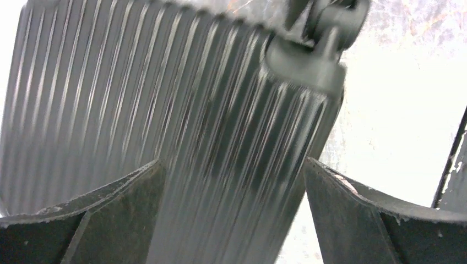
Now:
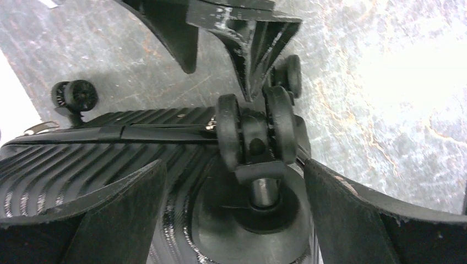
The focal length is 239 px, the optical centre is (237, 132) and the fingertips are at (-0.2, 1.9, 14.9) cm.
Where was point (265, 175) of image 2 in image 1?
[338, 23]
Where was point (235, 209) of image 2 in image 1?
[305, 46]
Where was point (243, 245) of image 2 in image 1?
[304, 63]
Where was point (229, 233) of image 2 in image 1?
[297, 54]
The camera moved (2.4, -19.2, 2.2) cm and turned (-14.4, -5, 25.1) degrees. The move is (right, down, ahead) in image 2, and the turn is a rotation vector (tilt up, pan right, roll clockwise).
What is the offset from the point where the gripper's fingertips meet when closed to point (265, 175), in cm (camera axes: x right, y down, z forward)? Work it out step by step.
In image 1: (338, 23)
Lens distortion: small
With the camera's turn undone = (338, 23) rotated by (14.4, 5, -25.1) degrees = (301, -114)
Parallax in y = -114 - 175 = -289 px
Pixels from centre = -114 - 132 = -246 px
Depth = (focal length * move down - pixels from centre * move ahead) / parallax = (239 * (-19.2) - (-246) * 2.2) / (-289) = (-4588.8 - (-541.2)) / (-289) = -4047.6 / (-289) = 14.0 cm
Right of the camera = (x - centre x) * depth / focal length = (265 - 237) * 14.0 / 239 = 1.6 cm
Down from the camera = (y - centre y) * depth / focal length = (175 - 132) * 14.0 / 239 = 2.5 cm
Offset = (right, down, depth) - fingertips = (1.6, 2.5, 14.0) - (-0.2, 1.9, 14.9) = (1.8, 0.6, -0.9) cm
Between the fingers? yes
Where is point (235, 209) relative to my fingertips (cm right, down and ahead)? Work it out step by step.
In image 1: (305, 46)
Lens distortion: small
With the camera's turn undone = (305, 46) rotated by (14.4, 5, -25.1) degrees = (274, -63)
Parallax in y = -63 - 209 = -272 px
Pixels from centre = -63 - 132 = -195 px
Depth = (focal length * move down - pixels from centre * move ahead) / parallax = (239 * (-19.2) - (-195) * 2.2) / (-272) = (-4588.8 - (-429)) / (-272) = -4159.8 / (-272) = 15.3 cm
Right of the camera = (x - centre x) * depth / focal length = (235 - 237) * 15.3 / 239 = -0.1 cm
Down from the camera = (y - centre y) * depth / focal length = (209 - 132) * 15.3 / 239 = 4.9 cm
Offset = (right, down, depth) - fingertips = (-0.1, 4.9, 15.3) - (-0.2, 1.9, 14.9) = (0.1, 3.0, 0.4) cm
Between the fingers? no
